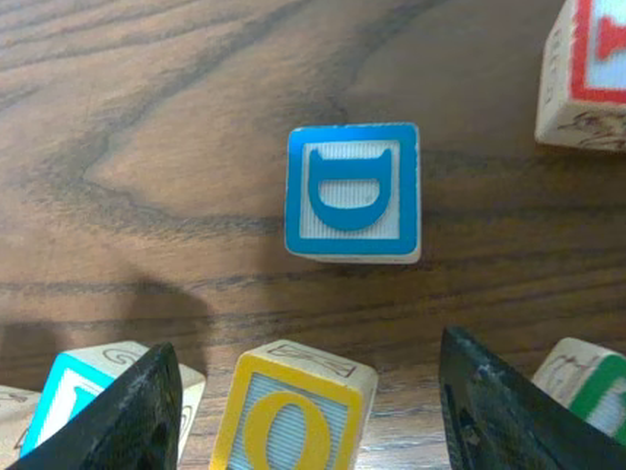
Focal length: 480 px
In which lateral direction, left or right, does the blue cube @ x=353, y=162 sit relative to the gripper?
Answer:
I'm going with right.
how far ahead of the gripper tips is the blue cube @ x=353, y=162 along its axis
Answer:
Close to 3 centimeters.
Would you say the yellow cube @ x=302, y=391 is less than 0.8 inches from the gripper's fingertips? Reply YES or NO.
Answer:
YES
